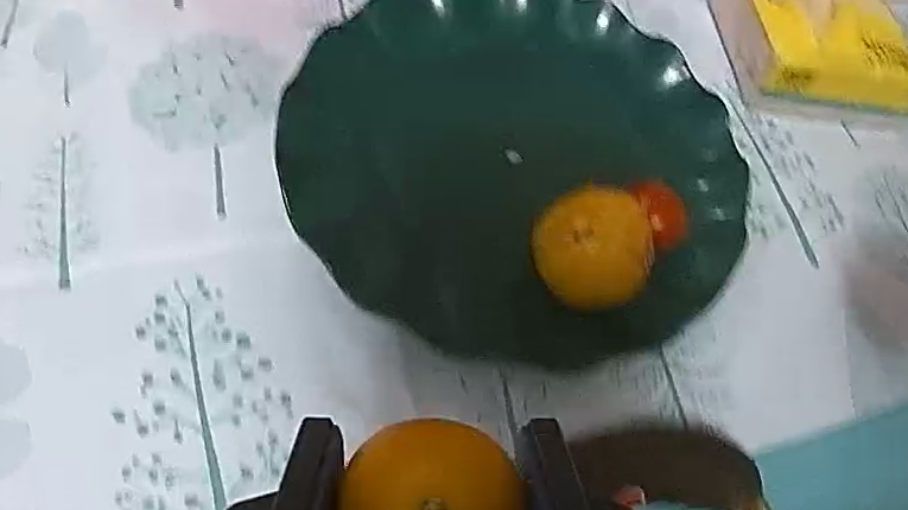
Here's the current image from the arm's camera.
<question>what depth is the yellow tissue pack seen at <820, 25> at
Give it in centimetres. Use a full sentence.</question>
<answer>From where the picture was taken, the yellow tissue pack seen at <820, 25> is about 37.2 centimetres away.</answer>
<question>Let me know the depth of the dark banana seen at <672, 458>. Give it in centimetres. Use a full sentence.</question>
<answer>In this image, the depth of the dark banana seen at <672, 458> is roughly 27.8 centimetres.</answer>
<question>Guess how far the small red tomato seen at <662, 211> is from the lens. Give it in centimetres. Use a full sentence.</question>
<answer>In camera coordinates, the small red tomato seen at <662, 211> has a depth of 33.4 centimetres.</answer>
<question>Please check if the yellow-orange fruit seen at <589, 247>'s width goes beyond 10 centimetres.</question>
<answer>No</answer>
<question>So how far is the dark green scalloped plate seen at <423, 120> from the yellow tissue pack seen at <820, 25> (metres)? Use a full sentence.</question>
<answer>The distance of the dark green scalloped plate seen at <423, 120> from the yellow tissue pack seen at <820, 25> is about 0.247 metres.</answer>
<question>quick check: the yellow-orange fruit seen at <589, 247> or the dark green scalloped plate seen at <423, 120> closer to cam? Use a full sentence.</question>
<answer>Between the yellow-orange fruit seen at <589, 247> and the dark green scalloped plate seen at <423, 120>, the one closer to the camera is the yellow-orange fruit.</answer>
